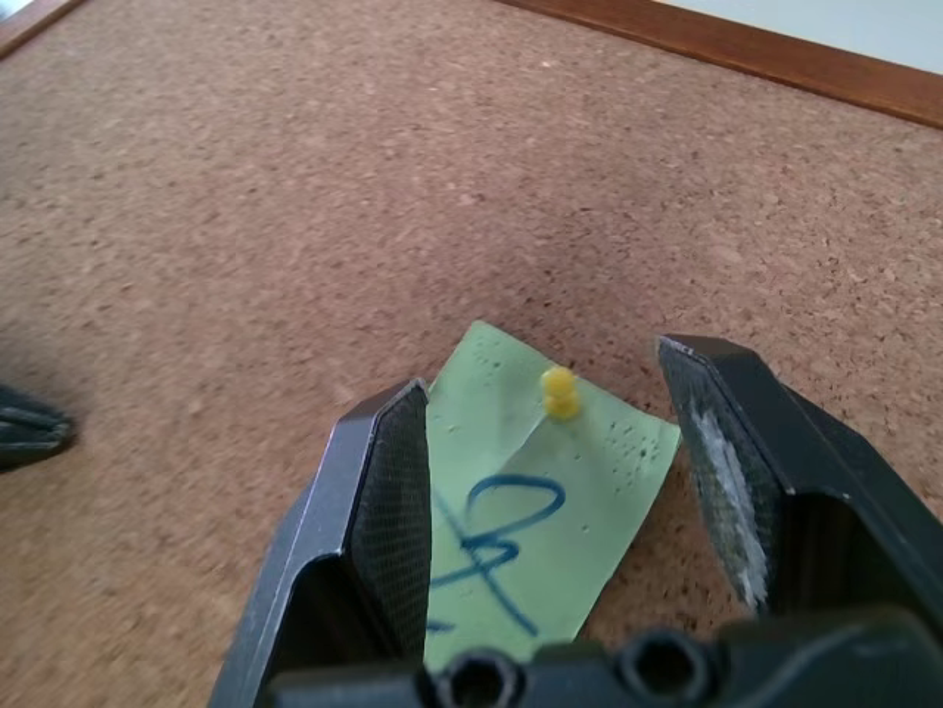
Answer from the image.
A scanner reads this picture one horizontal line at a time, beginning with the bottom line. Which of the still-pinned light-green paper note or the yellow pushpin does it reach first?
The still-pinned light-green paper note.
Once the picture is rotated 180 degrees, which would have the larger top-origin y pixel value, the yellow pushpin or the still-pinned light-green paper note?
The yellow pushpin.
